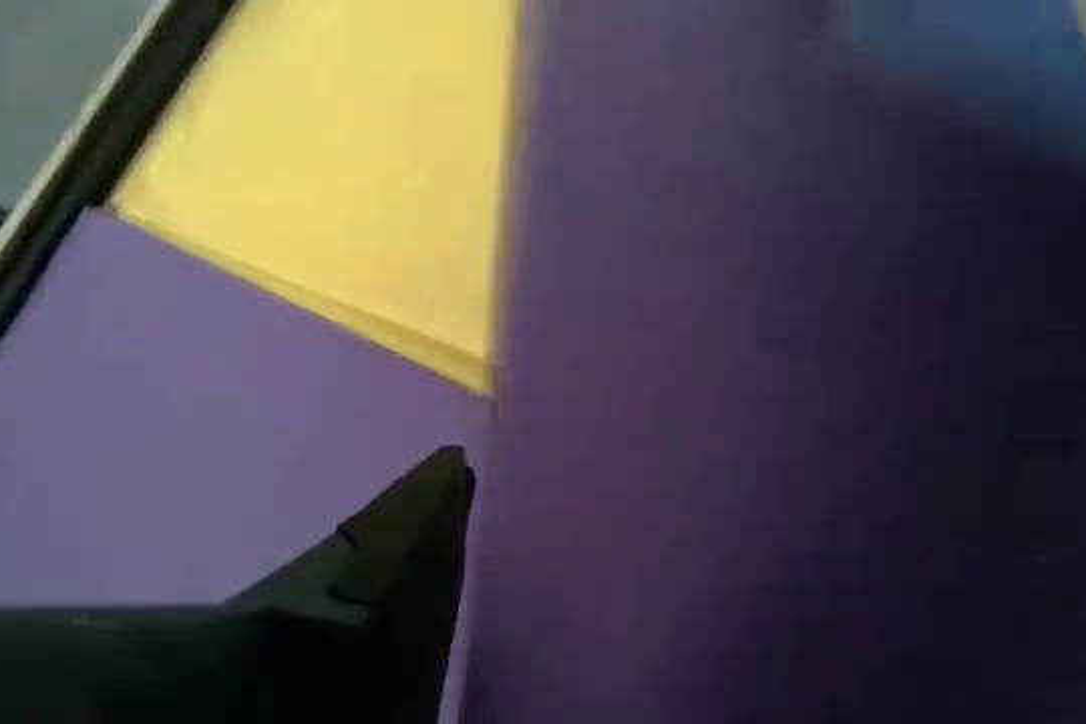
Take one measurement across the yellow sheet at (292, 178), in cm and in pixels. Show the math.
True size ≈ 20.9 cm
Opposite edges: (134, 166), (499, 195)
Size in pixels = √((499 - 134)² + (195 - 166)²) = 366 px
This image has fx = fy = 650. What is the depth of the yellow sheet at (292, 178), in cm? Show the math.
Distance = focal length × true size / size in pixels = 650 × 20.9 / 366 = 37.1 cm
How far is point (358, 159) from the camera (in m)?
0.37
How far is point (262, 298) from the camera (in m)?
0.35
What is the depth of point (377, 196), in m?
0.37
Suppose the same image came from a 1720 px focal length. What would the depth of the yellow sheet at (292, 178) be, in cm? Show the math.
Distance = focal length × true size / size in pixels = 1720 × 20.9 / 366 = 98.2 cm
